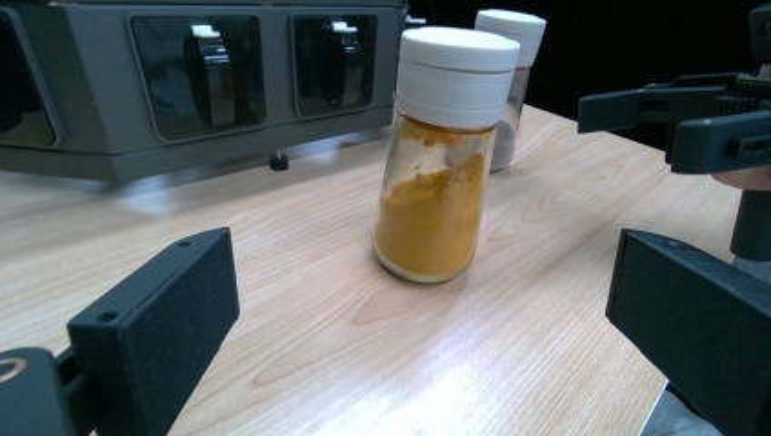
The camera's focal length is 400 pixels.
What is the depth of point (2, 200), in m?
0.272
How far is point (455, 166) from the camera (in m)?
0.198
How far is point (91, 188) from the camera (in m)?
0.295
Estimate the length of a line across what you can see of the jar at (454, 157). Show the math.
True span ~ 5.2 cm
Edges: (391, 148), (490, 162)
Span in pixels = sqrt((490 - 391)**2 + (162 - 148)**2) = 100 px
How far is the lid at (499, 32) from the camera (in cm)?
32.6
